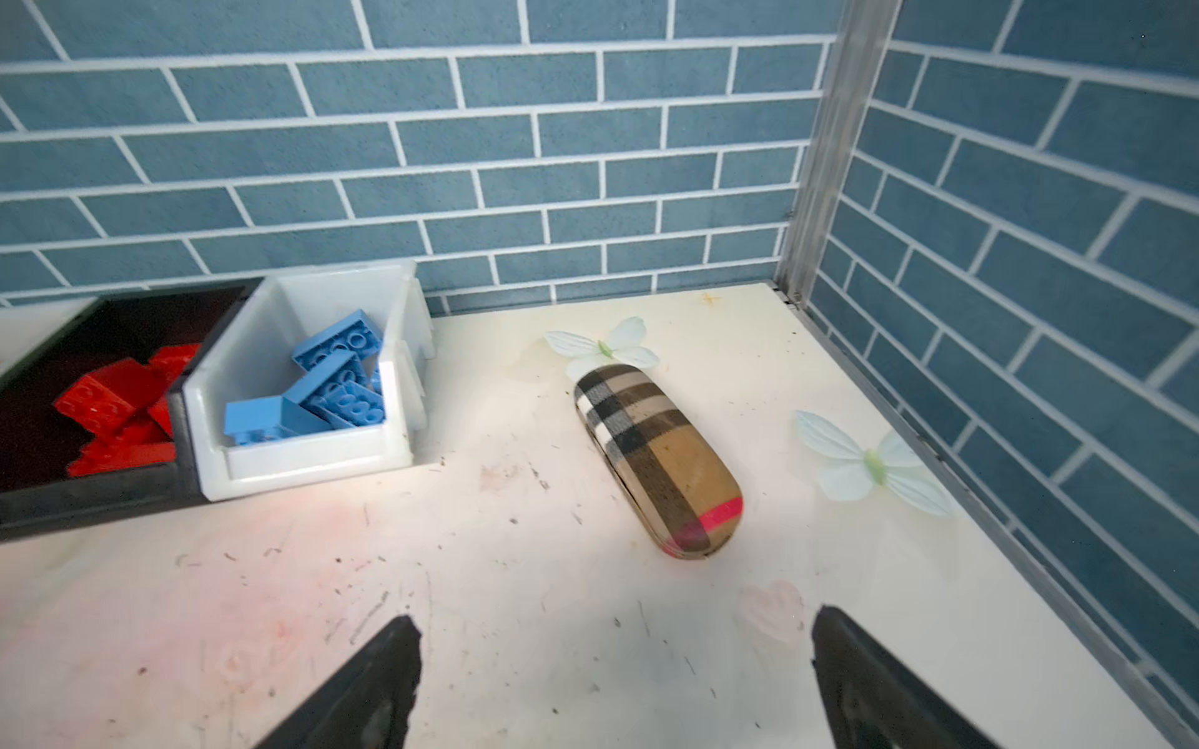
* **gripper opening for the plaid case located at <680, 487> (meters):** 0.062
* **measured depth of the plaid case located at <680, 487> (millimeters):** 260
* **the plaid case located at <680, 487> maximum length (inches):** 6.2
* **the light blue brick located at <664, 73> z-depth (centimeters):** 38.6
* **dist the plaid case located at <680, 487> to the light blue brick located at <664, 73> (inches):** 13.8
